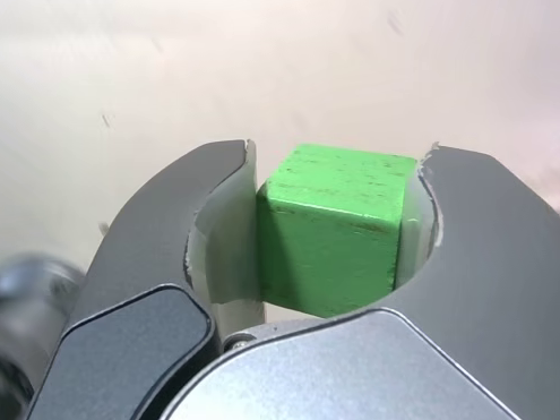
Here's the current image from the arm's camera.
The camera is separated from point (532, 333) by 6.0 centimetres.
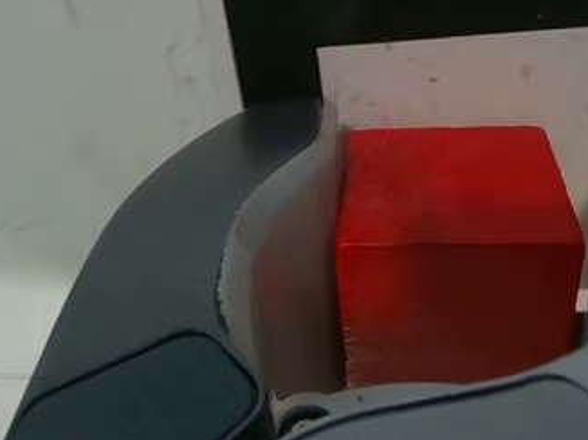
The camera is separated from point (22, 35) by 15.4 centimetres.
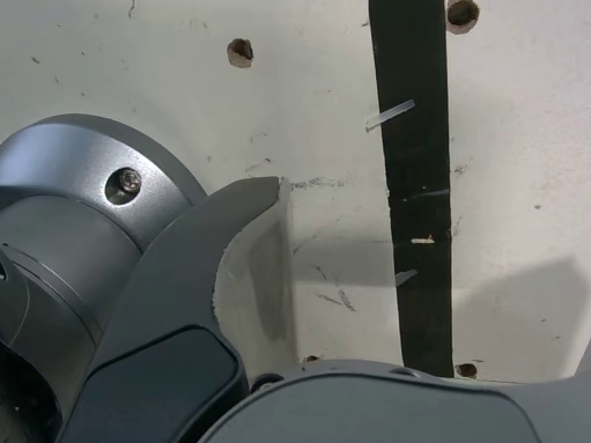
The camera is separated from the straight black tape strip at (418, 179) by 15.0 centimetres.
